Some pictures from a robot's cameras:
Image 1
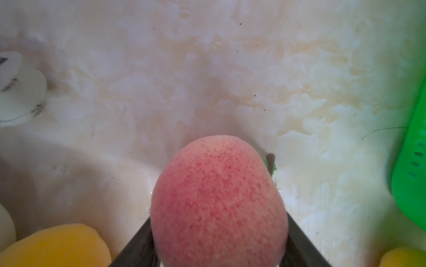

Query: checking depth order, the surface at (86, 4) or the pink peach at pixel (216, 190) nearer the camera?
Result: The pink peach at pixel (216, 190).
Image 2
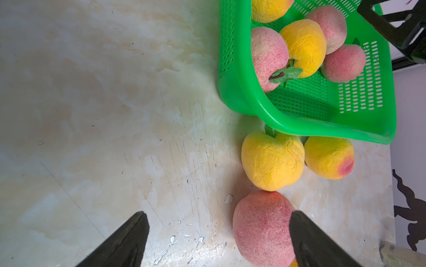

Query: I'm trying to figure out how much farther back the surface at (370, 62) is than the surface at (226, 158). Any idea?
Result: 0.100 metres.
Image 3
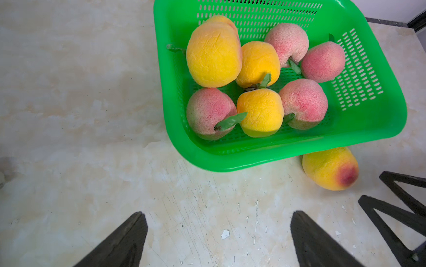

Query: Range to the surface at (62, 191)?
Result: 0.226 metres.
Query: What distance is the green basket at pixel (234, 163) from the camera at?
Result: 0.179 metres.
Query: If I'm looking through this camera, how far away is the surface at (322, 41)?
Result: 0.346 metres.
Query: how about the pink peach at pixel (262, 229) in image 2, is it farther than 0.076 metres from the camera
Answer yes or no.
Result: Yes.
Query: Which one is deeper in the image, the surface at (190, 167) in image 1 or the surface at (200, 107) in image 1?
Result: The surface at (200, 107) in image 1.
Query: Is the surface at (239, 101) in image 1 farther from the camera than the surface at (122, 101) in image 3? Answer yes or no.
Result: No.
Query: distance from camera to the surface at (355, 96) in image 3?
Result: 0.309 metres.
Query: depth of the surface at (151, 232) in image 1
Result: 0.071 metres.
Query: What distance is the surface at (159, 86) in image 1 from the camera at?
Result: 0.116 metres.
